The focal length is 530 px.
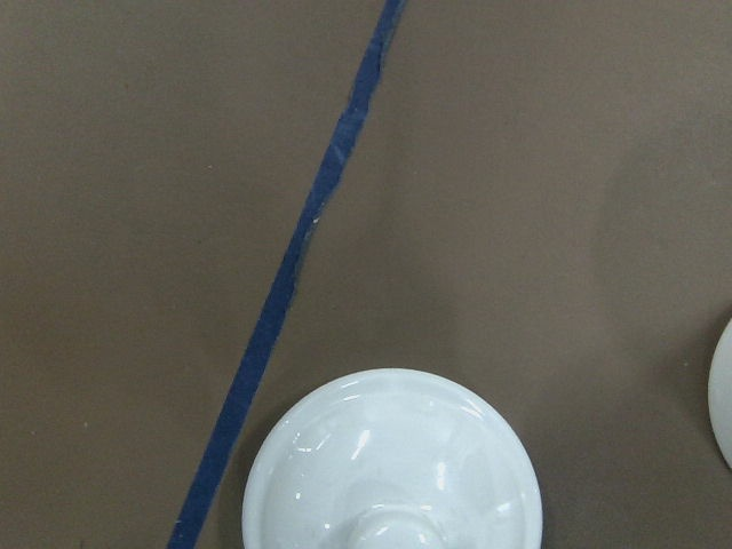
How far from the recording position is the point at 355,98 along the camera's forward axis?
20.9cm

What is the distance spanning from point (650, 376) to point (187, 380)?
0.595 ft

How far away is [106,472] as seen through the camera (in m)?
0.21

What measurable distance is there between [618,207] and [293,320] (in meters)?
0.14

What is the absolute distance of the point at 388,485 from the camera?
19.1cm

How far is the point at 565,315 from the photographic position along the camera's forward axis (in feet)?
0.68

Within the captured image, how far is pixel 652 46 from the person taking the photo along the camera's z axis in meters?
0.21

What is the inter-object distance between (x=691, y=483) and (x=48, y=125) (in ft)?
0.95

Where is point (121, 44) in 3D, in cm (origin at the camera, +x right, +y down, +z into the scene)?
(-9.7, -9.2, 20.9)

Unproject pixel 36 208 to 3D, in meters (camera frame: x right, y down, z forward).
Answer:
(-0.130, -0.027, 0.208)

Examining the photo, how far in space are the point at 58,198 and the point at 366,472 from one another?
0.16 m

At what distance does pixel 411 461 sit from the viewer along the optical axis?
0.19 meters

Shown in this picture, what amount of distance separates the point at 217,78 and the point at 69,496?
0.17m

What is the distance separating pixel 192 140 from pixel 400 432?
0.14 meters

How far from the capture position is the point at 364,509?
0.19 m

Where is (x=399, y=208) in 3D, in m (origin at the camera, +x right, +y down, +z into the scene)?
(0.013, -0.027, 0.209)

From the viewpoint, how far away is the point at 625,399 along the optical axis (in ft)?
0.68

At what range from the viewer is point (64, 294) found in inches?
8.18
